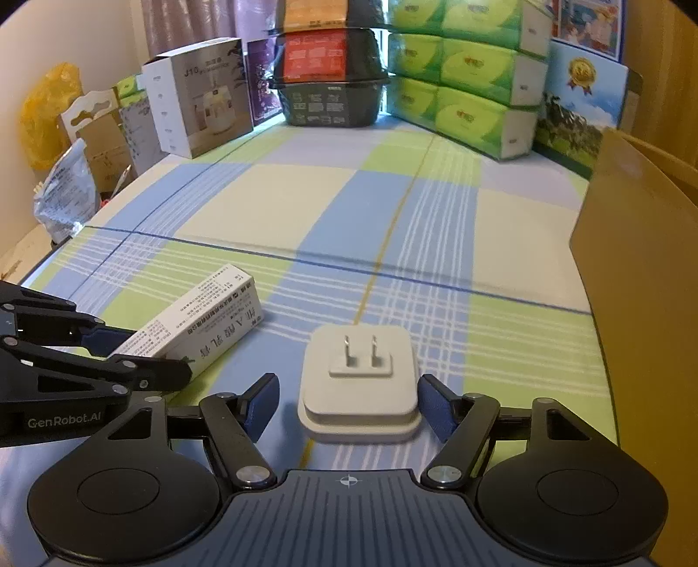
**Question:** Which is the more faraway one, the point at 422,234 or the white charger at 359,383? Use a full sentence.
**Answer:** From the camera's viewpoint, the farther of the point at 422,234 and the white charger at 359,383 is the point at 422,234.

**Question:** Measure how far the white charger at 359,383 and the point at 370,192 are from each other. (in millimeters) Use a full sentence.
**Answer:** The white charger at 359,383 and the point at 370,192 sit about 253 millimeters from each other.

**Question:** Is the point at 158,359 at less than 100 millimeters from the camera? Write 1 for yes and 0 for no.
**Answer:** 0

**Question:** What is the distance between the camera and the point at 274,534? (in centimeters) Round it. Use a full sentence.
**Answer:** The point at 274,534 is at a depth of 4 centimeters.

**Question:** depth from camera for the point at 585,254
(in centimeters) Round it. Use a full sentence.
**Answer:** The distance from the camera to the point at 585,254 is 23 centimeters.

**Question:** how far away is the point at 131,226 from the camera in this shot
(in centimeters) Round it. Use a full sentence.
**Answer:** The point at 131,226 lies at roughly 33 centimeters from the camera.

